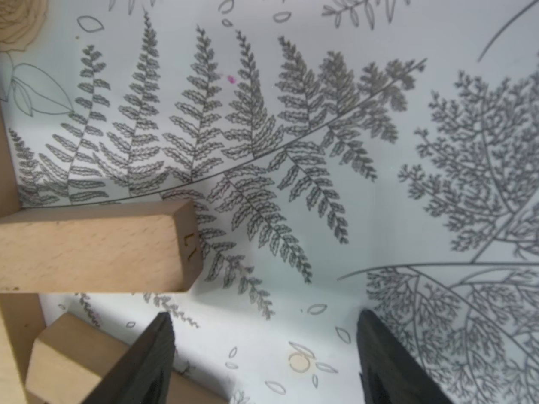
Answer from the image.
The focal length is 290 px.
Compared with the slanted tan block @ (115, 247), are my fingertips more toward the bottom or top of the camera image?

bottom

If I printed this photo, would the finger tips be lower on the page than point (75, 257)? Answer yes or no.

yes

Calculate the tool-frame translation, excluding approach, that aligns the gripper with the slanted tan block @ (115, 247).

left by 4.7 centimeters / up by 2.4 centimeters

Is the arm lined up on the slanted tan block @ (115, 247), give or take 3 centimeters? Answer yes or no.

no

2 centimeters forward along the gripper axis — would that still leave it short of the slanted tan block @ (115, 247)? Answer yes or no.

no

